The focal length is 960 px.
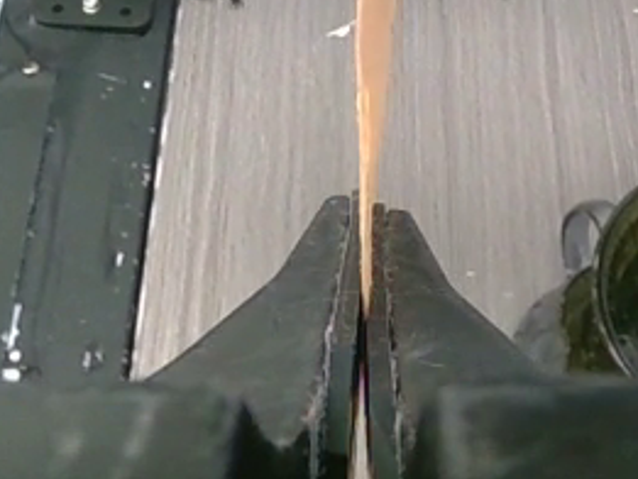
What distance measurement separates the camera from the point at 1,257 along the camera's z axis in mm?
518

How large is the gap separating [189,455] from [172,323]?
478mm

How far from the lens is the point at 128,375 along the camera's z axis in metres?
0.505

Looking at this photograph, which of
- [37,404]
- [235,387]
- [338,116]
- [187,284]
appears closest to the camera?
[37,404]

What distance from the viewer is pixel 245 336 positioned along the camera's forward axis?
9.4 centimetres

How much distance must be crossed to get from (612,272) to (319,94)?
0.240m

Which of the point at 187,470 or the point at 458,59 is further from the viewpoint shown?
the point at 458,59

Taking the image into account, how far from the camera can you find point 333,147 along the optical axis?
54.5 centimetres

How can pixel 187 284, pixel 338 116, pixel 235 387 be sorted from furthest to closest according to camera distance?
1. pixel 338 116
2. pixel 187 284
3. pixel 235 387

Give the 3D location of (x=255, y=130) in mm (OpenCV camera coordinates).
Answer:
(-36, -63, 548)

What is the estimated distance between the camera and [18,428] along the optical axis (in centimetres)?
3.6

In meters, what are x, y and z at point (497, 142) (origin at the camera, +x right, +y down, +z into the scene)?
(0.103, -0.056, 0.547)

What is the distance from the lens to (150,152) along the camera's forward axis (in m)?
0.541

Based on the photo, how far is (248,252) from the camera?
0.523 meters

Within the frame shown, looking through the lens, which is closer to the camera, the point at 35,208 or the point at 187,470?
the point at 187,470

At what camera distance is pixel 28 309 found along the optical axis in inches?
20.04

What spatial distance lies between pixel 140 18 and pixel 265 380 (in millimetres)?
511

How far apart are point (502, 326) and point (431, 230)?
2.51 inches

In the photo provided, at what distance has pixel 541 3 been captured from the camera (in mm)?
580

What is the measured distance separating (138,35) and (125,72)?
1.00 inches

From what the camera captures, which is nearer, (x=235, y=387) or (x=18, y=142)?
(x=235, y=387)

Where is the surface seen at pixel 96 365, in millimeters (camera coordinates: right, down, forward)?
(-111, 62, 502)

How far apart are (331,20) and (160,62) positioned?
105mm
